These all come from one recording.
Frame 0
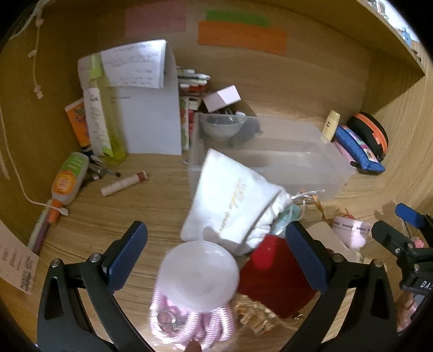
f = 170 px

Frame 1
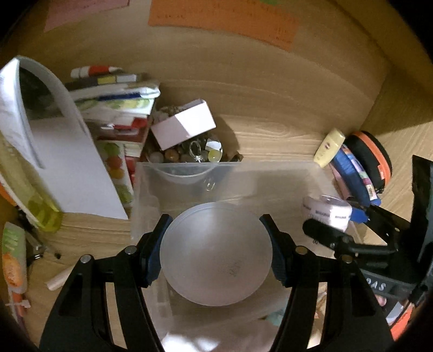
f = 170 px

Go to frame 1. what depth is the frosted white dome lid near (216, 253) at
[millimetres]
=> Its depth is about 86 millimeters.
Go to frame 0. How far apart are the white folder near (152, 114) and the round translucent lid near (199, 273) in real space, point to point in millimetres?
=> Approximately 259 millimeters.
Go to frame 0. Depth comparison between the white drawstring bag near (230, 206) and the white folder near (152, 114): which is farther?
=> The white folder is the farther one.
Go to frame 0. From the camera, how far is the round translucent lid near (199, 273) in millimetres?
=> The depth is 117 millimeters.
